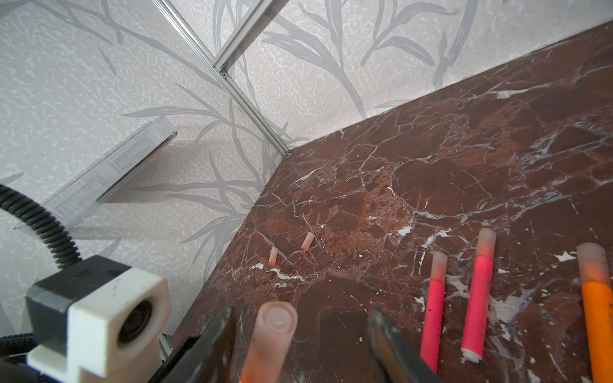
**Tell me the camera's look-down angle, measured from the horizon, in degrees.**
About 29 deg

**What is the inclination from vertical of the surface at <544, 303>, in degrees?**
About 90 deg

